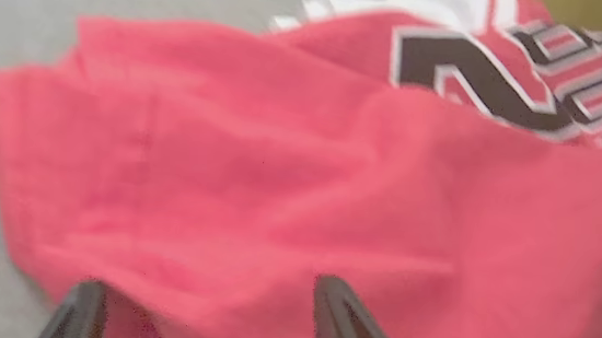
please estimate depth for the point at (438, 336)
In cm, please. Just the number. 15.5
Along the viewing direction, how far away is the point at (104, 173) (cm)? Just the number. 15.6
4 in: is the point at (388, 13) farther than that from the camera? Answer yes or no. yes
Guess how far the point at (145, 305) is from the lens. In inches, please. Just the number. 4.9
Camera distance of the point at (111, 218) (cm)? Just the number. 15.3
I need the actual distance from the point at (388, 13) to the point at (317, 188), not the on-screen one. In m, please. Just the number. 0.102
